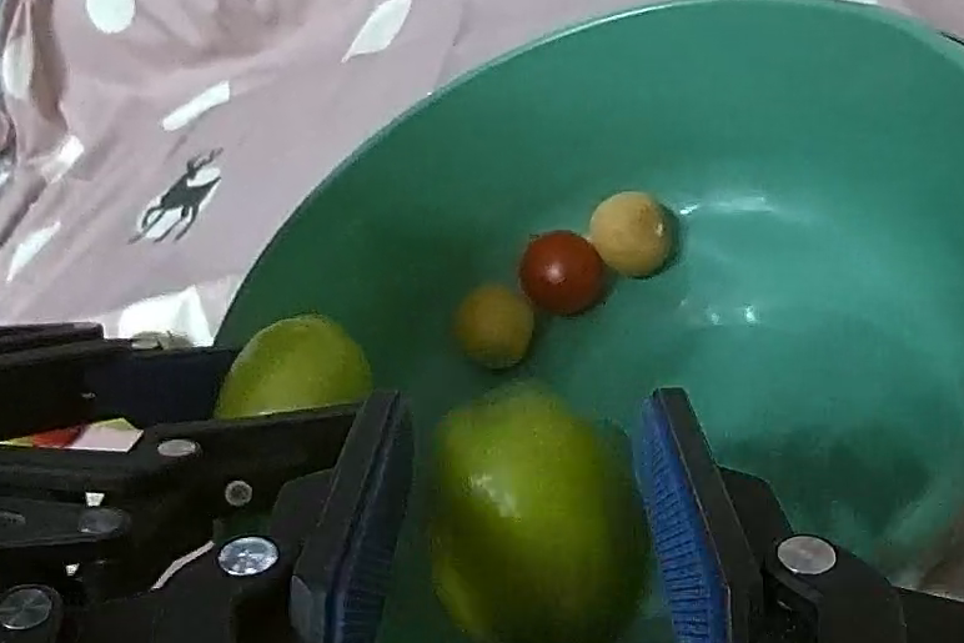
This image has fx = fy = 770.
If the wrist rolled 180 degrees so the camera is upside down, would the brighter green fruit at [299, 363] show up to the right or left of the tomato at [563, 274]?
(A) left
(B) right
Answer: (B) right
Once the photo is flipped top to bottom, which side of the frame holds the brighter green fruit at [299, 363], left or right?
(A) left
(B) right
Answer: (A) left
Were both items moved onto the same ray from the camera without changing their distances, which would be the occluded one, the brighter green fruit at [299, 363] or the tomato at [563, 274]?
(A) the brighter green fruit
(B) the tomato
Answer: (B) the tomato
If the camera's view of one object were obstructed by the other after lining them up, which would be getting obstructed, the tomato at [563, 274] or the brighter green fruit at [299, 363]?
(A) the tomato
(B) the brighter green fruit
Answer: (A) the tomato
